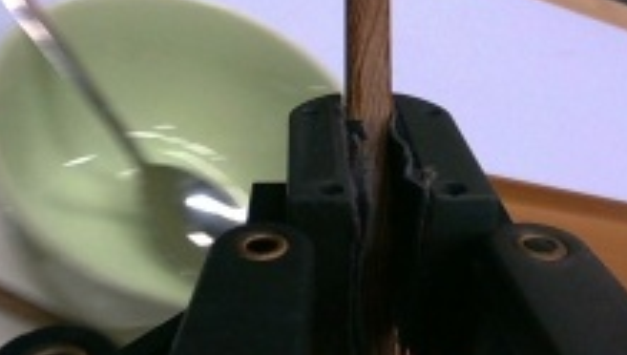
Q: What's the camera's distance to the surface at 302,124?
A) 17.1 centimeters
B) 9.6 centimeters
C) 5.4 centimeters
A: B) 9.6 centimeters
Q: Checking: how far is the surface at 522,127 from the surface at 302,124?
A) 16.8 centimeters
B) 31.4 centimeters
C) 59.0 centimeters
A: B) 31.4 centimeters
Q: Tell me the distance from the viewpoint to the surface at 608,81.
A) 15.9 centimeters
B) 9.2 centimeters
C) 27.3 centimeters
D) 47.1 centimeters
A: D) 47.1 centimeters
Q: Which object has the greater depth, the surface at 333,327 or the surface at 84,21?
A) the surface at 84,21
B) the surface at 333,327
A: A) the surface at 84,21
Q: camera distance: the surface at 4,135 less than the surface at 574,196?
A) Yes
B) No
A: A) Yes
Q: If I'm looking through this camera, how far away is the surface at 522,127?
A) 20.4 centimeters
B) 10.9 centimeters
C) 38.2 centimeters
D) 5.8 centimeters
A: C) 38.2 centimeters
